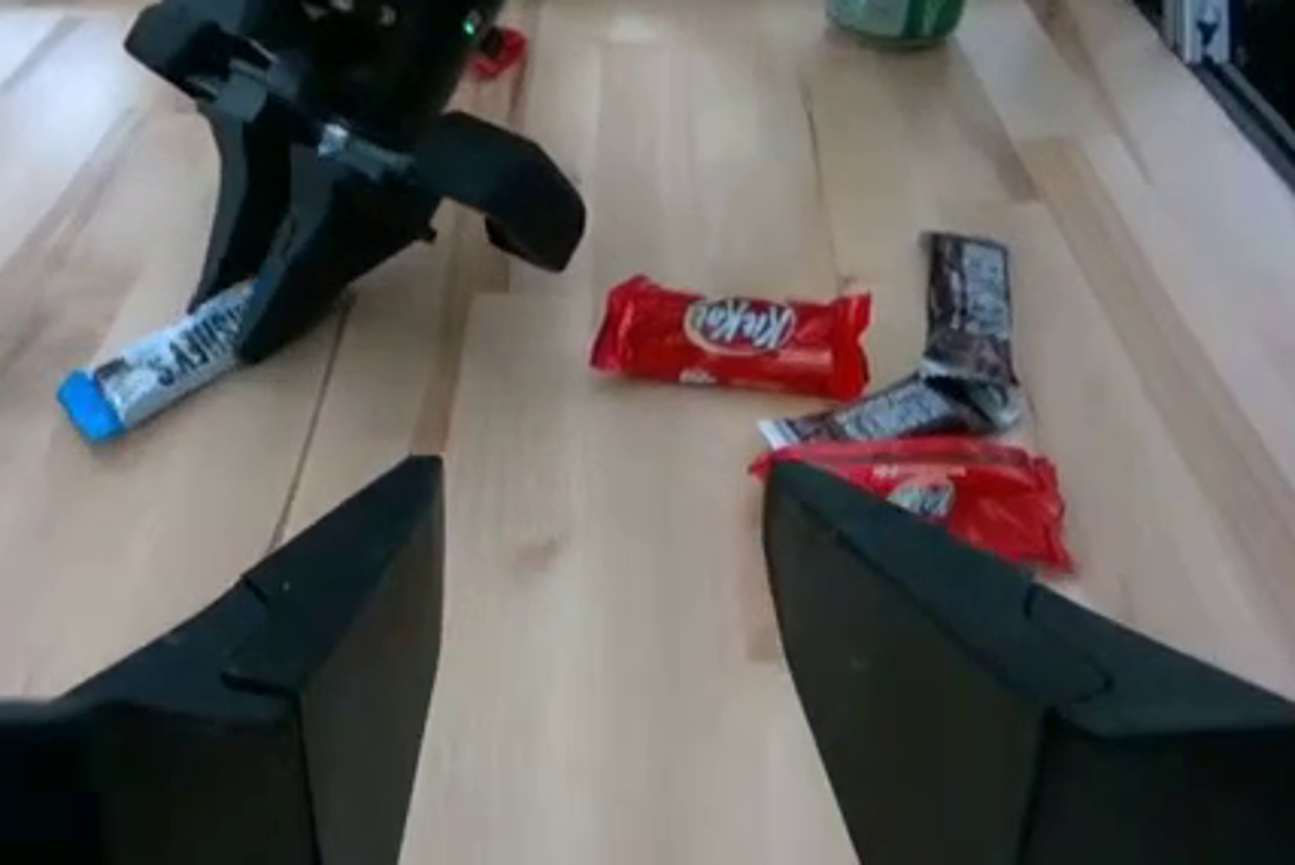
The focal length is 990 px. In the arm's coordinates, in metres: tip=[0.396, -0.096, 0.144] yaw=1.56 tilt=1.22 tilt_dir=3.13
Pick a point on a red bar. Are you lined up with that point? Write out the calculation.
Red bar: pixel (732, 335)
Spot straight below the gripper: below the picture
Error right in the picture ≈ 0.057 m
Error up in the picture ≈ 0.172 m
Picture right, in the arm's axes = (cos(yaw), sin(yaw)) = (cos(1.56), sin(1.56)) = (0.011, 1.000)
Picture up, in the arm's axes = (-sin(yaw), cos(yaw)) = (-1.000, 0.011)
Move = error right · picture right + error up · picture up = 0.057 · (0.011, 1.000) + 0.172 · (-1.000, 0.011) = (-0.171, 0.059) m
Target = tip + move = (0.396, -0.096) + (-0.171, 0.059) = (0.225, -0.037) m
Length of the move = √((-0.171)² + 0.059²) = 0.181 m
Lined up (within 0.02 m)? 0.181 ≥ 0.02, so no
